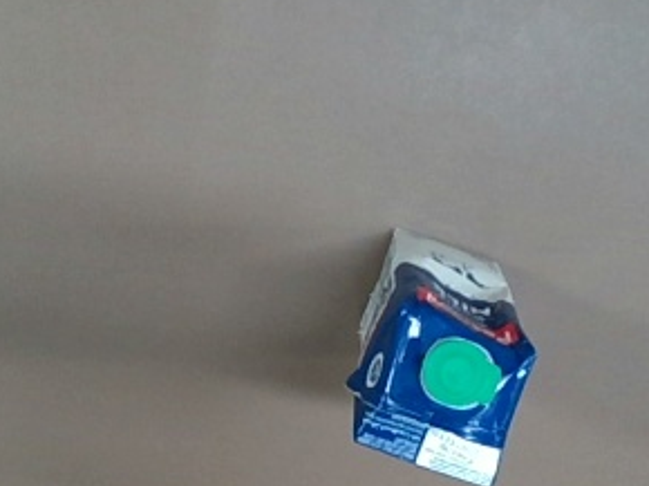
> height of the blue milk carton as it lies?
0.204 m
